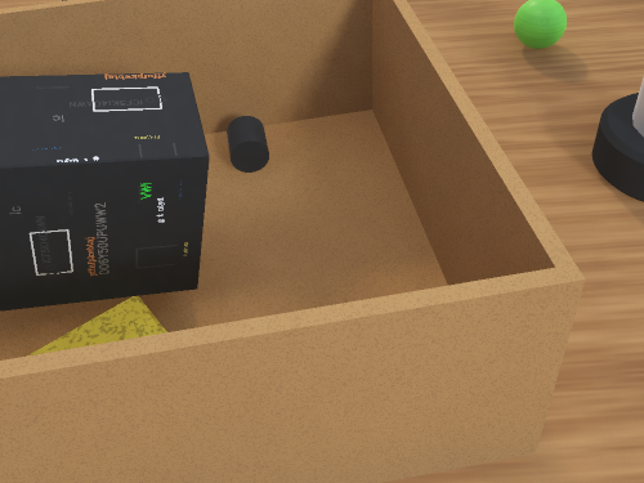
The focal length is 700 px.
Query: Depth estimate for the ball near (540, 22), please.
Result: I'd say 22.4 in.
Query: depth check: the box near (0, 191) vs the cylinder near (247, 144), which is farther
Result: The cylinder, I'd say.
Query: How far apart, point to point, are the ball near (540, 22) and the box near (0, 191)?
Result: That's roughly 17.7 in.
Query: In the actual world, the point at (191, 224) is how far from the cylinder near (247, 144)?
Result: 5.6 in
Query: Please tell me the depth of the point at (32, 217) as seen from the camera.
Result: Looks like 12.3 in.
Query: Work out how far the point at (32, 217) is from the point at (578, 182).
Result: ~13.6 in
